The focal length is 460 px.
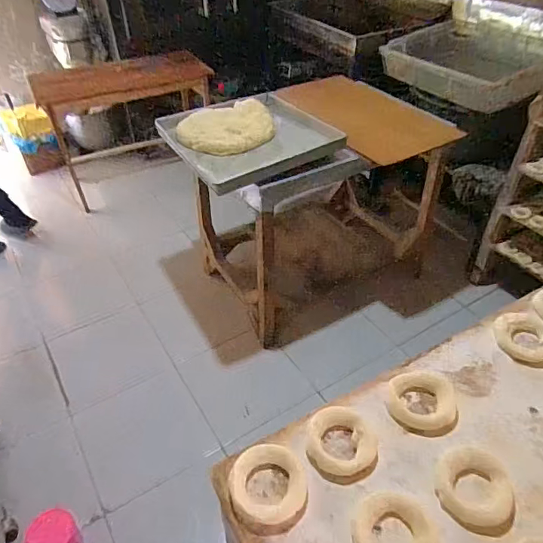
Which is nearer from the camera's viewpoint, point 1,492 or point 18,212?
point 1,492

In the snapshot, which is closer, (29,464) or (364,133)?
(29,464)

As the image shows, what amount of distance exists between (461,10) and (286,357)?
187.0 cm

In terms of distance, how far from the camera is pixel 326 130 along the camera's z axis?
1.556 m

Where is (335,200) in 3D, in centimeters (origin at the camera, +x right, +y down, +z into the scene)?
(33.1, -36.6, 238.2)

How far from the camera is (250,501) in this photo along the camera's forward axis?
49.2 cm

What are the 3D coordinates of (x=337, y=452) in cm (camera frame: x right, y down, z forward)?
(7.6, 20.8, 53.5)

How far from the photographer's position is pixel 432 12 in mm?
2371

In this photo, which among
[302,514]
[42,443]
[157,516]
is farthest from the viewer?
[42,443]

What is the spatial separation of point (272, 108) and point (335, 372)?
1092 millimetres

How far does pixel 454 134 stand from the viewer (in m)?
1.842

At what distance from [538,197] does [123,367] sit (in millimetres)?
1753

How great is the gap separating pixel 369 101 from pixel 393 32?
816mm

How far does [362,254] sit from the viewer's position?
2.127 m

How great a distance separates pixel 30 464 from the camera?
60.12 inches

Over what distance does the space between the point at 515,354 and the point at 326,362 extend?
134.6cm

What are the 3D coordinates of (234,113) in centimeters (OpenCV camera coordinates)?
(-13.6, -57.7, 169.2)

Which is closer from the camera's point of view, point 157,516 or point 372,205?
point 157,516

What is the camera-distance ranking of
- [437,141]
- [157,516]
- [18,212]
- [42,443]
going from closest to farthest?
[157,516] → [42,443] → [437,141] → [18,212]

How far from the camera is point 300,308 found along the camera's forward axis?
201.3 centimetres

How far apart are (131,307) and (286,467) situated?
1741 mm

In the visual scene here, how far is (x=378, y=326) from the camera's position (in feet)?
6.712

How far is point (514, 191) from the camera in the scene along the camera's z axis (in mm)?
1873
